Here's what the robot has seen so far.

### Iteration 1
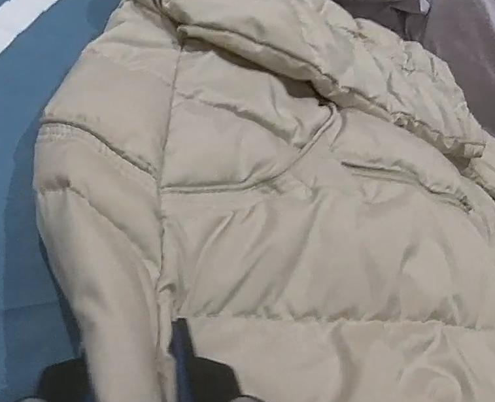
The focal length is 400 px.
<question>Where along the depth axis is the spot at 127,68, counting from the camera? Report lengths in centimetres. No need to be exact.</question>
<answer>In this image, the depth of the spot at 127,68 is roughly 18 cm.</answer>
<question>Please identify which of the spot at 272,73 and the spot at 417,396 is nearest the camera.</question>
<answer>Of the spot at 272,73 and the spot at 417,396, the shallower in depth is the spot at 417,396.</answer>
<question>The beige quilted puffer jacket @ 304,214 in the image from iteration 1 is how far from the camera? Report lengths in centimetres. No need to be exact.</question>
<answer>Along the camera's viewing axis, the beige quilted puffer jacket @ 304,214 in the image from iteration 1 is 17 cm out.</answer>

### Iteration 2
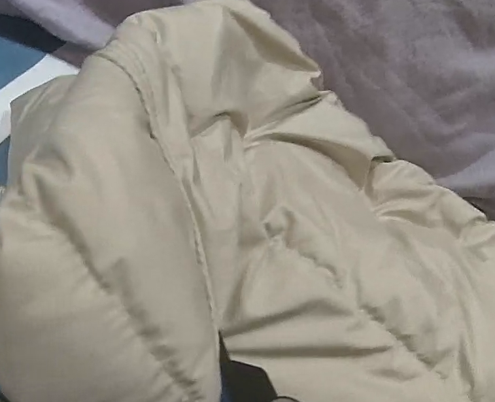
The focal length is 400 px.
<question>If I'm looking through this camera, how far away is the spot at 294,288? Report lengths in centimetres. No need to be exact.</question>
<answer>The depth of the spot at 294,288 is 16 cm.</answer>
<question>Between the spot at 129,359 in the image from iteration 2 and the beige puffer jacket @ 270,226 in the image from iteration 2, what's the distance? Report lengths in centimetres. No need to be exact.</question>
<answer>The spot at 129,359 in the image from iteration 2 and the beige puffer jacket @ 270,226 in the image from iteration 2 sit about 11 cm from each other.</answer>
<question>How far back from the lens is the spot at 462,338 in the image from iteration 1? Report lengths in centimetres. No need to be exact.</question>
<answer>In camera coordinates, the spot at 462,338 in the image from iteration 1 has a depth of 19 cm.</answer>
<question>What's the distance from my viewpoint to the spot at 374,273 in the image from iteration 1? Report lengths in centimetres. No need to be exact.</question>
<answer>The camera sees the spot at 374,273 in the image from iteration 1 at a depth of 17 cm.</answer>
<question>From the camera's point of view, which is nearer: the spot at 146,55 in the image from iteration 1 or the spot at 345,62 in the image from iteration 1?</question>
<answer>Between the spot at 345,62 in the image from iteration 1 and the spot at 146,55 in the image from iteration 1, the nearer to the camera turns out to be the spot at 146,55 in the image from iteration 1.</answer>
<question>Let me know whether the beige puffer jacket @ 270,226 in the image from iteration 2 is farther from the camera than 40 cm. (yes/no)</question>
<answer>no</answer>
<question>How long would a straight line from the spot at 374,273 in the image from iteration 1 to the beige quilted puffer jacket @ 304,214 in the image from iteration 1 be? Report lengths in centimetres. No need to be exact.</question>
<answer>A straight line from the spot at 374,273 in the image from iteration 1 to the beige quilted puffer jacket @ 304,214 in the image from iteration 1 would be 4 cm long.</answer>
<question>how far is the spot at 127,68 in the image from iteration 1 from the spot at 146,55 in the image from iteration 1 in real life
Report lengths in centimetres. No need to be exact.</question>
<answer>The segment joining the spot at 146,55 in the image from iteration 1 and the spot at 127,68 in the image from iteration 1 has a length of 2 cm.</answer>
